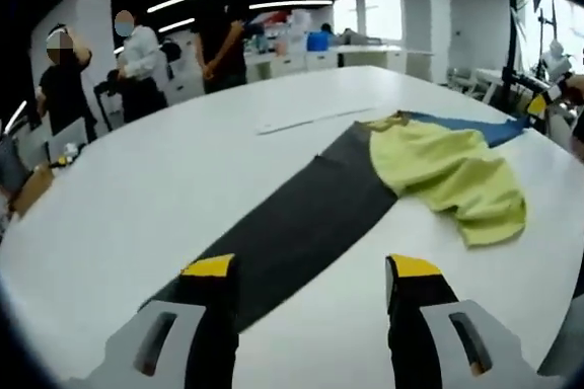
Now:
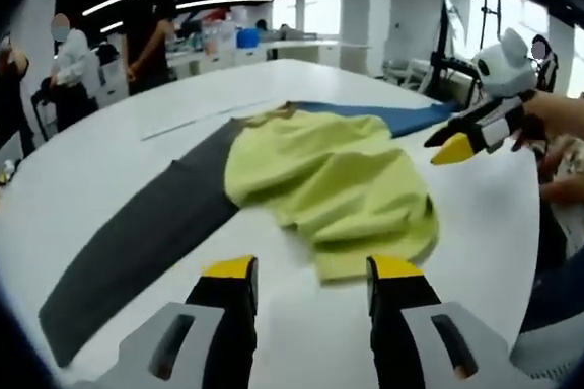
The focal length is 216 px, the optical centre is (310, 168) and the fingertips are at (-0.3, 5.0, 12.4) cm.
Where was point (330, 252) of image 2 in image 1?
[469, 228]
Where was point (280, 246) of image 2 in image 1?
[435, 224]
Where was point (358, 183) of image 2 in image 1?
[479, 181]
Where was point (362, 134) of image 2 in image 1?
[471, 144]
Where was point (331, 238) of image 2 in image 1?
[472, 218]
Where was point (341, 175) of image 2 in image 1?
[470, 175]
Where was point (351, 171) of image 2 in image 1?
[476, 172]
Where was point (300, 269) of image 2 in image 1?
[452, 239]
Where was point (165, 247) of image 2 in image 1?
[344, 228]
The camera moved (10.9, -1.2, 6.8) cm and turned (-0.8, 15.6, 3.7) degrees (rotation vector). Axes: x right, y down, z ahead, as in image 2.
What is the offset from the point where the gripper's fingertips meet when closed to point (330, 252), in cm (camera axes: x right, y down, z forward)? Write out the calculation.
Match in image 1: (469, 228)
Lens distortion: too large to triangulate
Depth by eye ≈ 15.9 cm
Right of the camera ≈ 1.5 cm
Down from the camera ≈ 6.6 cm
Offset = (right, down, depth) - fingertips = (1.5, 6.6, 15.9) - (-0.3, 5.0, 12.4) = (1.8, 1.6, 3.5) cm
Would closing now pinch that exact spot? no
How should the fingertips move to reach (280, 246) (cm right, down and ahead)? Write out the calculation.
Match in image 1: (435, 224)
Lens distortion: too large to triangulate
Depth by eye ≈ 16.8 cm
Right of the camera ≈ -2.5 cm
Down from the camera ≈ 6.5 cm
Offset = (right, down, depth) - fingertips = (-2.5, 6.5, 16.8) - (-0.3, 5.0, 12.4) = (-2.2, 1.5, 4.4) cm
Would closing now pinch that exact spot? no
